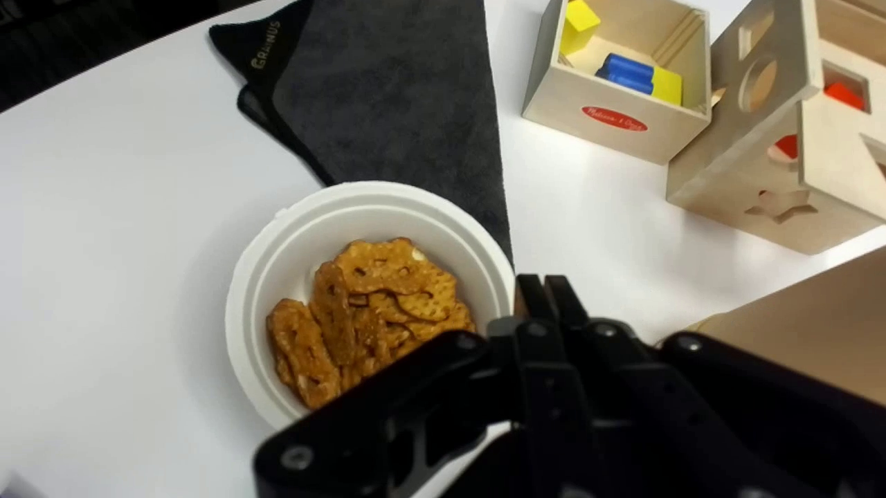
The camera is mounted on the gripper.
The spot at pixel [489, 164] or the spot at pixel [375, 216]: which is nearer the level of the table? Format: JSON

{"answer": "spot at pixel [489, 164]"}

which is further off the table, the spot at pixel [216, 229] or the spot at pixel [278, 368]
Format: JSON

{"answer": "spot at pixel [278, 368]"}

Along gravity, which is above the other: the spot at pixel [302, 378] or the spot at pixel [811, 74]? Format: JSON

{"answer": "spot at pixel [811, 74]"}

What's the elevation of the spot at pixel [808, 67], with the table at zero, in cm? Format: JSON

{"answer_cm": 13.8}

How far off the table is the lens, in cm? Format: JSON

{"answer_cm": 31.6}

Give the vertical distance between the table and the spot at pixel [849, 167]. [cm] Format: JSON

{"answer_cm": 12.8}

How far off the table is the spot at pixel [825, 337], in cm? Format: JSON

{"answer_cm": 13.4}

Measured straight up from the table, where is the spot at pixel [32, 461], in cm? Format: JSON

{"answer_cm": 0.0}

